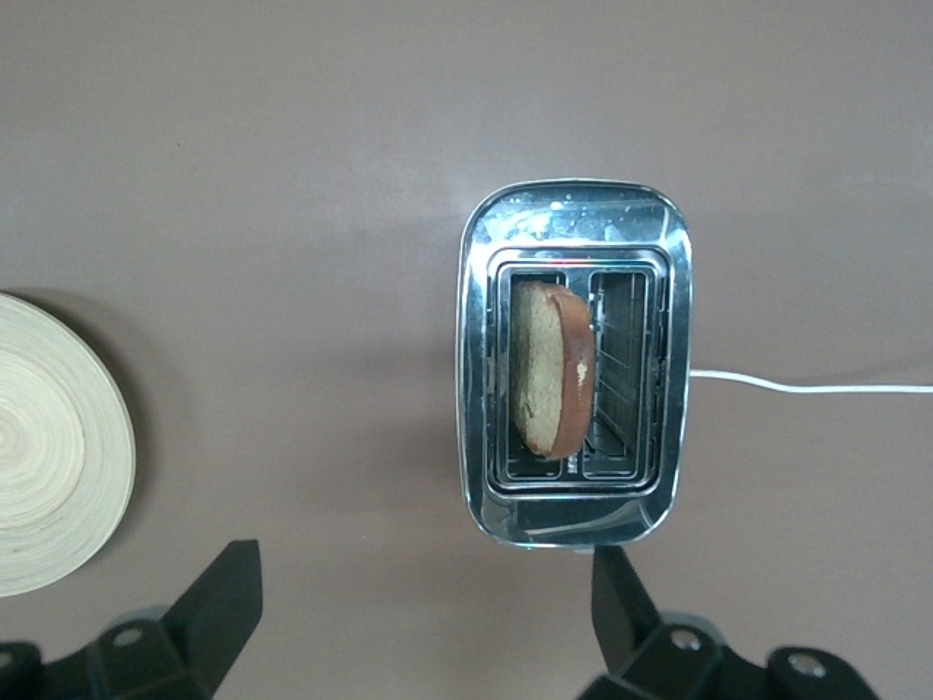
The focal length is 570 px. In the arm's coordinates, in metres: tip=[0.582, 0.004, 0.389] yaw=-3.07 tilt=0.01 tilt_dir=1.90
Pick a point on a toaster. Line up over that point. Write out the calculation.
Toaster: pixel (620, 365)
Spot straight below the gripper: (453, 362)
Error right in the image: about 0.123 m
Error up in the image: about 0.016 m
Image right, in the arm's axes = (cos(yaw), sin(yaw)) = (cos(-3.07), sin(-3.07)) = (-0.997, -0.072)
Image up, in the arm's axes = (-sin(yaw), cos(yaw)) = (0.072, -0.997)
Move = error right * image right + error up * image up = 0.123 * (-0.997, -0.072) + 0.016 * (0.072, -0.997) = (-0.121, -0.025) m
Goal = tip + move = (0.582, 0.004) + (-0.121, -0.025) = (0.461, -0.021) m
Length of the move = sqrt((-0.121)^2 + (-0.025)^2) = 0.124 m
Lined up before the move (within 0.02 m)? 0.124 >= 0.02, so no
